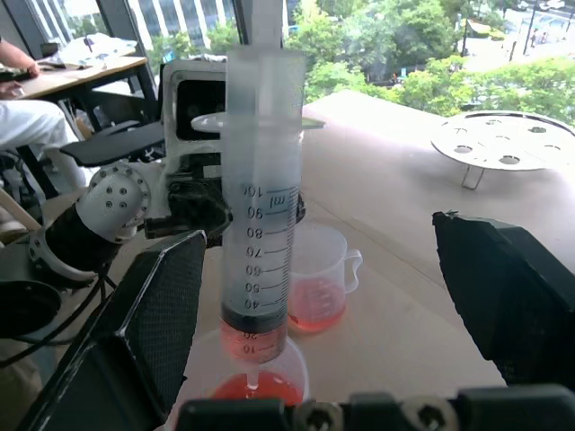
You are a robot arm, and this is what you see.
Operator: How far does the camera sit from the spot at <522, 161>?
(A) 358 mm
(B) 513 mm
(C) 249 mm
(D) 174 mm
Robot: B
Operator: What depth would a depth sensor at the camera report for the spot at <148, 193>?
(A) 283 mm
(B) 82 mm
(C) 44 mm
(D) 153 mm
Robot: A
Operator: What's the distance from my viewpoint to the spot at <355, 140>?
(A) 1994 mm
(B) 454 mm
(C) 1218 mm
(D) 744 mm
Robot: D
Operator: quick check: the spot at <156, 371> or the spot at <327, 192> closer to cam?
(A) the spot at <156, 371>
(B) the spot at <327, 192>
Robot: A
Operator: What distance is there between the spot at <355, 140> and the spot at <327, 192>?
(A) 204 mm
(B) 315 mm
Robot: A
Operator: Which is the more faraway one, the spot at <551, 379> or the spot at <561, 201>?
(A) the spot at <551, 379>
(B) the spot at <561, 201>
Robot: B
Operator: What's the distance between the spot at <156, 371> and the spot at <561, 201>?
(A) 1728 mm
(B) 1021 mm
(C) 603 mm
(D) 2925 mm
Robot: C
